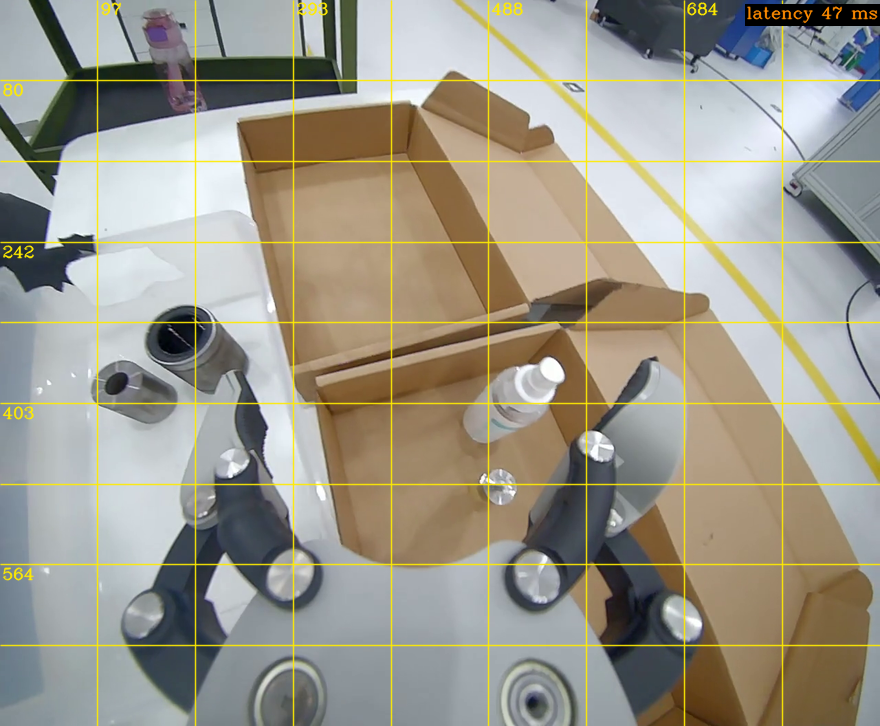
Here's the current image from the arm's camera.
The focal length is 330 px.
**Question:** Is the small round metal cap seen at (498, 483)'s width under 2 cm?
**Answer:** no

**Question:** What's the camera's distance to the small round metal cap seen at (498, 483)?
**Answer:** 24.6 cm

